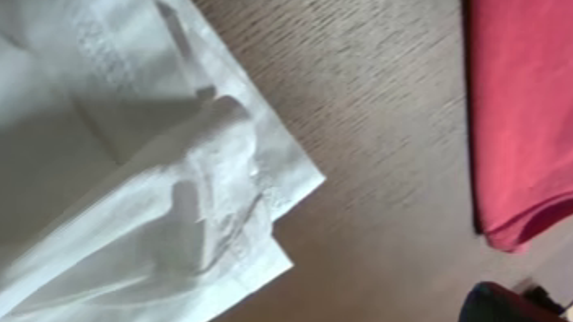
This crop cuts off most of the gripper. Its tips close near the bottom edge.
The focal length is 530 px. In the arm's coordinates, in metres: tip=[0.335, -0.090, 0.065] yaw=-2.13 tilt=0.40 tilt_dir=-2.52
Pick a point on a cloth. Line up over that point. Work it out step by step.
Cloth: pixel (21, 139)
Going straight down, the gripper lands at: (151, 168)
Error right in the picture ≈ -0.029 m
Error up in the picture ≈ 0.002 m
Picture right, in the arm's axes = (cos(yaw), sin(yaw)) = (cos(-2.13), sin(-2.13)) = (-0.531, -0.848)
Picture up, in the arm's axes = (-sin(yaw), cos(yaw)) = (0.848, -0.531)
Move = error right × picture right + error up × picture up = -0.029 × (-0.531, -0.848) + 0.002 × (0.848, -0.531) = (0.017, 0.024) m
New position = tip + move = (0.335, -0.090) + (0.017, 0.024) = (0.352, -0.066) m
Length of the move = √(0.017² + 0.024²) = 0.029 m
Lined up before the move (within 0.02 m)? 0.029 ≥ 0.02, so no
